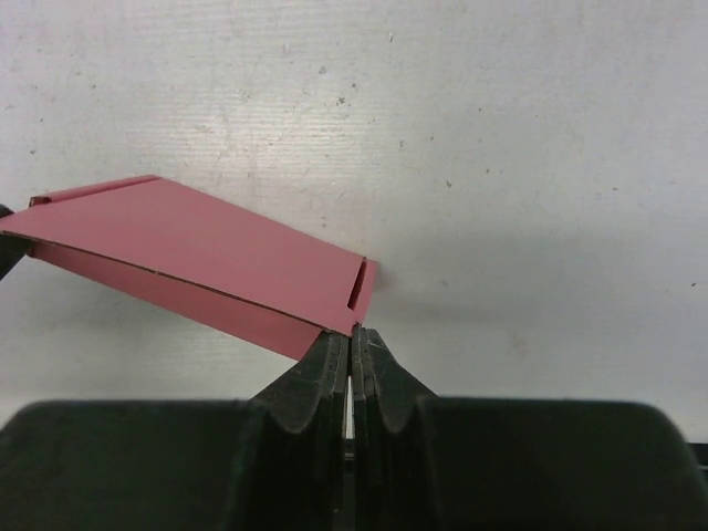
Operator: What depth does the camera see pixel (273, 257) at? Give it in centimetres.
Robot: Measured from the camera, pixel (273, 257) is 19.8 cm away.
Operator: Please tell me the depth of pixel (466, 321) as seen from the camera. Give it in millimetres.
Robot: The distance between the lens and pixel (466, 321) is 239 mm.
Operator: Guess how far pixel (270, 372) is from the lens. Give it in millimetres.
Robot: Along the camera's viewing axis, pixel (270, 372) is 249 mm out.
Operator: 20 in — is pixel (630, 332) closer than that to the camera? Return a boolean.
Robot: true
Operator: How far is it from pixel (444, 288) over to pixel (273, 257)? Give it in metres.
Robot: Pixel (273, 257) lies at a distance from pixel (444, 288) of about 0.095 m.
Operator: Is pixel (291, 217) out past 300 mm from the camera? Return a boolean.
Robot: false
